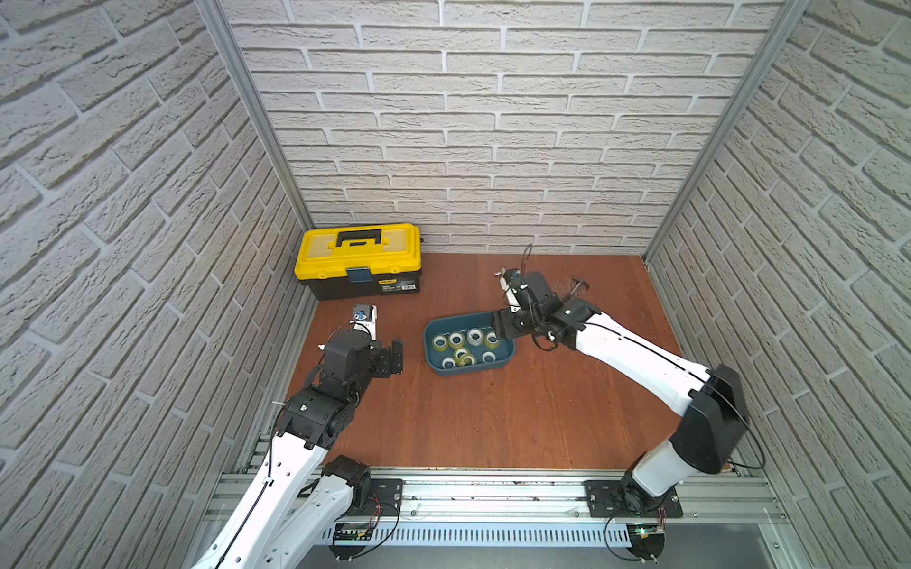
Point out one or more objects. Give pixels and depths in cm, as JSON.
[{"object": "right circuit board", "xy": [645, 538], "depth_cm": 72.2}, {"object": "yellow black toolbox", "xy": [338, 261], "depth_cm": 98.8}, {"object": "left green circuit board", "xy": [341, 531], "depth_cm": 73.8}]
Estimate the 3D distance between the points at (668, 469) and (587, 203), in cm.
79.0
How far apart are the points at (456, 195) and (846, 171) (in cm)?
85.8
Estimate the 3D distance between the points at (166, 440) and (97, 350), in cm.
22.6
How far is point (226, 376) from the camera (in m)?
0.783
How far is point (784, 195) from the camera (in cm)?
73.0
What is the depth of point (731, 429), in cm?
47.0
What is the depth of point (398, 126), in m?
0.917
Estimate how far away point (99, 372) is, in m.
0.509
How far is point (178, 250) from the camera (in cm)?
64.2
